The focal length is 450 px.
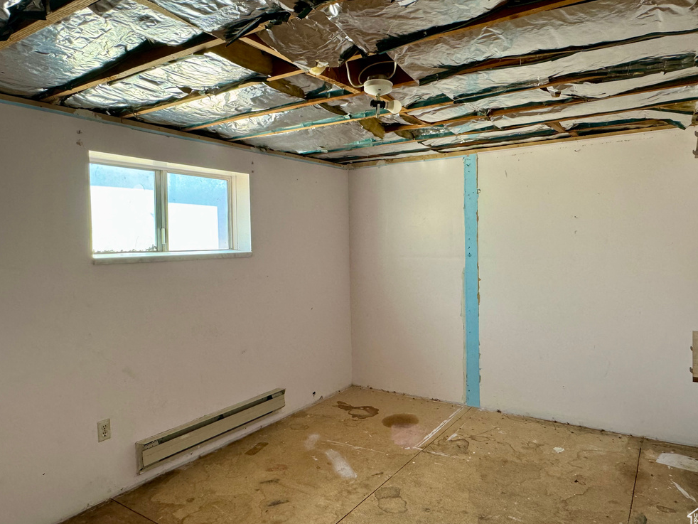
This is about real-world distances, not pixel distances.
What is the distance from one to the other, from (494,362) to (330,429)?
1.49 m

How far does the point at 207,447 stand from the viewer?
10.5 feet

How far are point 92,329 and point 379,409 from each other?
2402mm

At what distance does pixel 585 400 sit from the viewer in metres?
3.44

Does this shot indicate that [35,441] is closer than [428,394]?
Yes

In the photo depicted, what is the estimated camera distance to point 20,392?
2.30 m

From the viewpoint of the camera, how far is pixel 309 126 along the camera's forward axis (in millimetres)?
2934

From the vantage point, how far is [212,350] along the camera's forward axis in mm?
3244

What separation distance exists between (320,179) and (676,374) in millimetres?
3191

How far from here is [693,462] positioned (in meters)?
2.86

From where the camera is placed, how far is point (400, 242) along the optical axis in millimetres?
4284

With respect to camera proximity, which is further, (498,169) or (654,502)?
(498,169)

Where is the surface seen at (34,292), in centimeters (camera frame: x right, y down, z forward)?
(-164, 16, 235)

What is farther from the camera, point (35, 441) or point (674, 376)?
point (674, 376)

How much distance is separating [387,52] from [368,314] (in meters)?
3.02

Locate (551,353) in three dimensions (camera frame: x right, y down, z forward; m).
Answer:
(1.62, 0.73, 3.56)

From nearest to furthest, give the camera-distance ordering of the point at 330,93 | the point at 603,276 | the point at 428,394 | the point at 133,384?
the point at 330,93, the point at 133,384, the point at 603,276, the point at 428,394

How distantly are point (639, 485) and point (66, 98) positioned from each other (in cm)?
387

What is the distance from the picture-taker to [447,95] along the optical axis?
2.39m

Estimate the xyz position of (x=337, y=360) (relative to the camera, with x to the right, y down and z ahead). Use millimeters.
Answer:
(-108, 976, 4449)

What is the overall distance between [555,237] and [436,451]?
1.87 m

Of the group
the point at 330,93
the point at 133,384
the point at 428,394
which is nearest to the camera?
the point at 330,93

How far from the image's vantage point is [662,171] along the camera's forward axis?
309 centimetres
